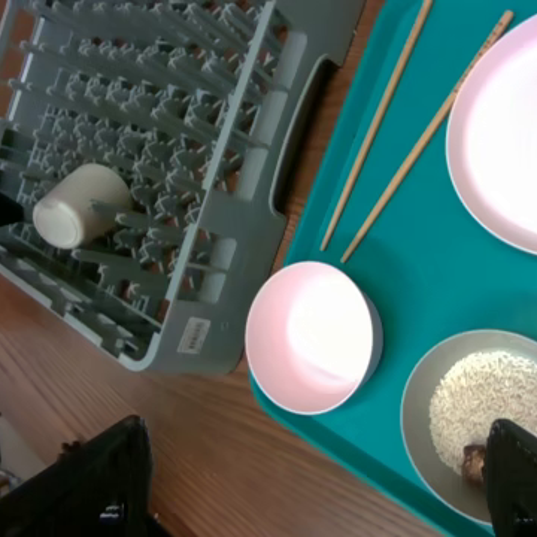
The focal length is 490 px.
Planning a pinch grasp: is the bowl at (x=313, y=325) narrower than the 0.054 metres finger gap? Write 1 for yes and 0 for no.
0
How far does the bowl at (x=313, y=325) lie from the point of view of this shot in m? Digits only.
0.427
